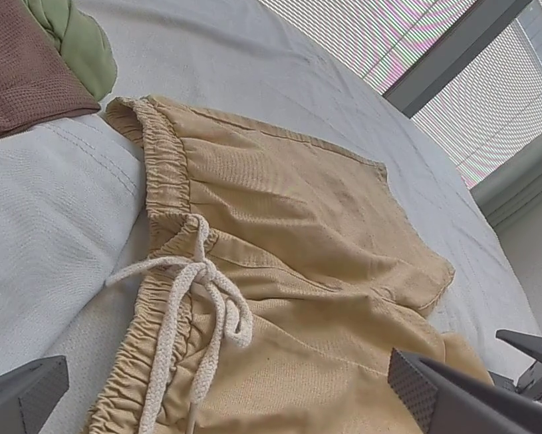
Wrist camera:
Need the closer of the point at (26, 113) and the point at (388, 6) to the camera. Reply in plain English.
Of the point at (26, 113) and the point at (388, 6), the one in front from the camera's view is the point at (26, 113).
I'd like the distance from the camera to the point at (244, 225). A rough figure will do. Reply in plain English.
In camera coordinates, the point at (244, 225) has a depth of 24 cm.
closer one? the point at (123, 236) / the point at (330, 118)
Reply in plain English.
Of the point at (123, 236) and the point at (330, 118), the lower depth value goes to the point at (123, 236).
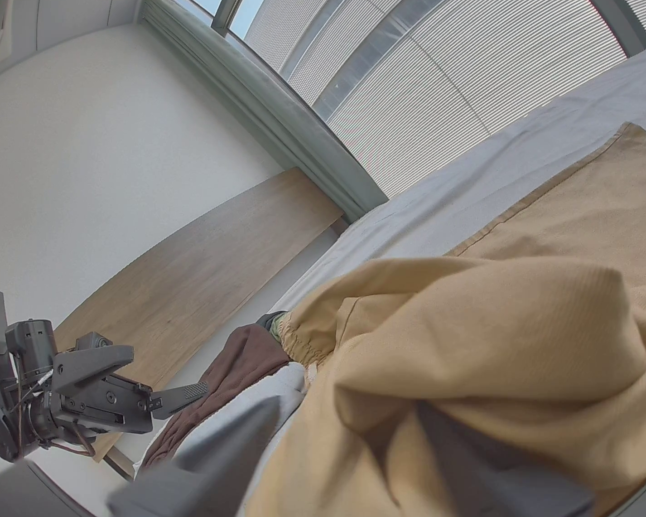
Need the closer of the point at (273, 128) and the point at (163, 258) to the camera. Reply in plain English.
Of the point at (273, 128) and the point at (163, 258), the one in front from the camera's view is the point at (163, 258).
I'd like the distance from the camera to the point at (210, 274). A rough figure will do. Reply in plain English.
In camera coordinates, the point at (210, 274) has a depth of 85 cm.
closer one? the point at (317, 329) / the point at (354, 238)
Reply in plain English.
Of the point at (317, 329) and the point at (354, 238), the lower depth value goes to the point at (317, 329).
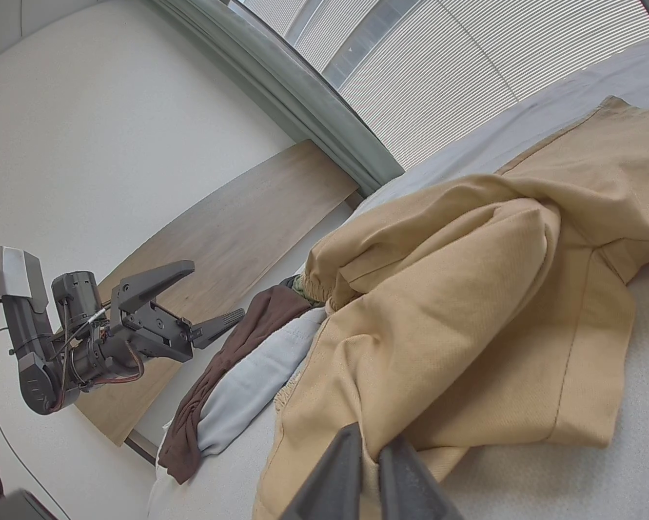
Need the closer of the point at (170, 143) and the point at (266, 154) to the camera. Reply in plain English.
Of the point at (170, 143) and the point at (266, 154), the one in front from the camera's view is the point at (170, 143).
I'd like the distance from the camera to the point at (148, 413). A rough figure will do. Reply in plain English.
In camera coordinates, the point at (148, 413) has a depth of 64 cm.
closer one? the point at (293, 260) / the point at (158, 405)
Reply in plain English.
Of the point at (293, 260) and the point at (158, 405), the lower depth value goes to the point at (158, 405).
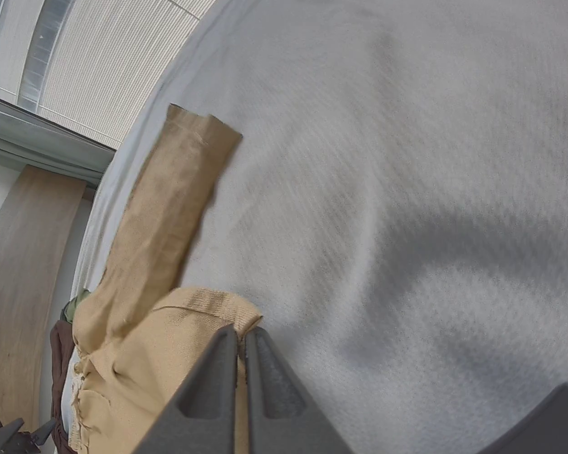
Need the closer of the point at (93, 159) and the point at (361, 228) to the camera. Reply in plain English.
Of the point at (93, 159) and the point at (361, 228), the one in front from the camera's view is the point at (361, 228).
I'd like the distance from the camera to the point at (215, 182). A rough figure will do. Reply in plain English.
In camera coordinates, the point at (215, 182) has a depth of 16 cm.
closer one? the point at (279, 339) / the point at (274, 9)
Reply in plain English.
Of the point at (279, 339) and the point at (274, 9), the lower depth value goes to the point at (279, 339).
